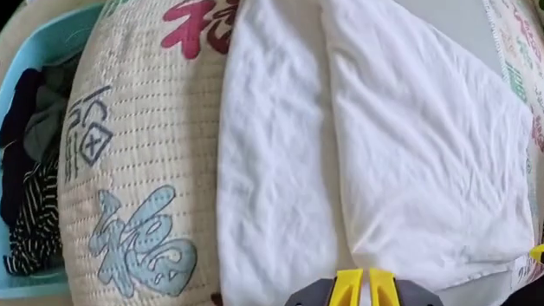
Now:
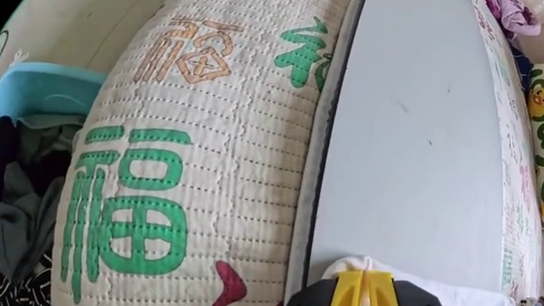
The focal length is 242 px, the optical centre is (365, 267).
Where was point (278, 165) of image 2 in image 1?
out of view
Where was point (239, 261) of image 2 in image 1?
out of view
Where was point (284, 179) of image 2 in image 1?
out of view
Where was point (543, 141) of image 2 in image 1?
out of view
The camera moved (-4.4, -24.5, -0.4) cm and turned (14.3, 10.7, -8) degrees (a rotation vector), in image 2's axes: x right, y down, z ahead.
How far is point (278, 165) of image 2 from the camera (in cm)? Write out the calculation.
In image 1: out of view, so can't triangulate
Estimated depth ≈ 14.7 cm
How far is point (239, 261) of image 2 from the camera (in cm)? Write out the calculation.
In image 1: out of view, so can't triangulate
Estimated depth ≈ 13.4 cm
